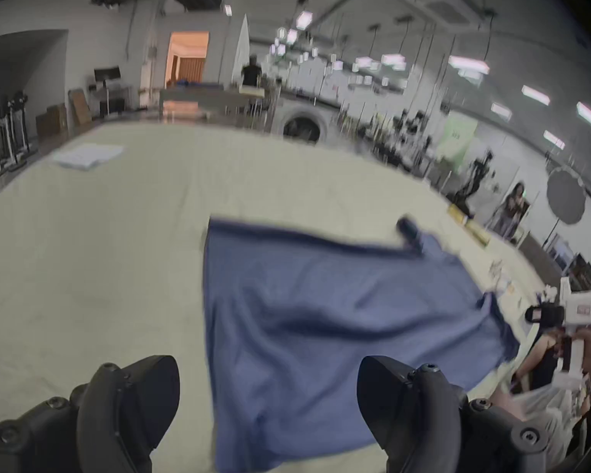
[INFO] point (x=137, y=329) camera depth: 17 centimeters
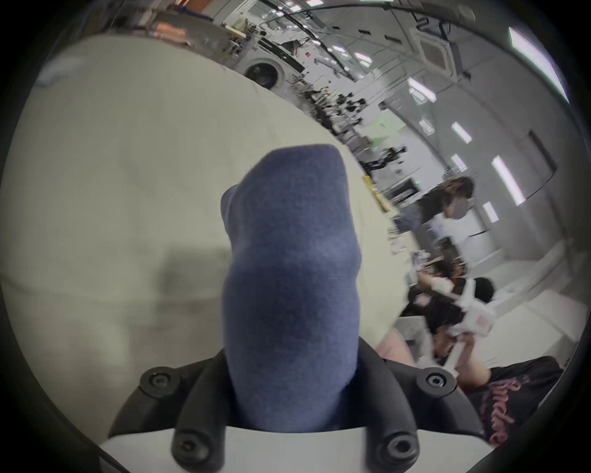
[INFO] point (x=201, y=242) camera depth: 17 centimeters
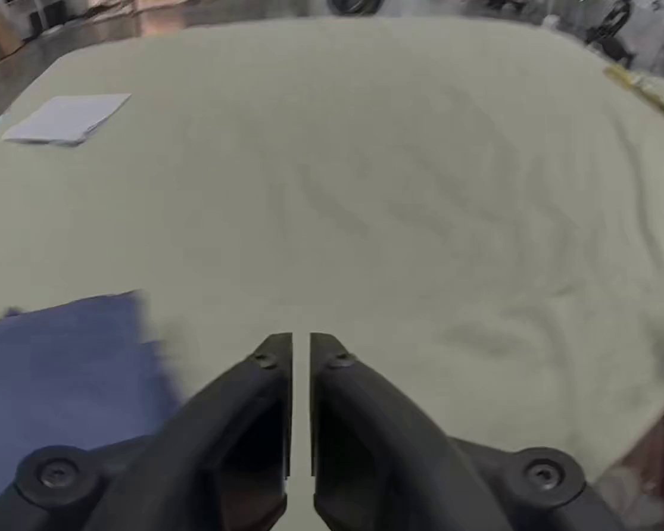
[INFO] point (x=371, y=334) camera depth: 28 centimeters
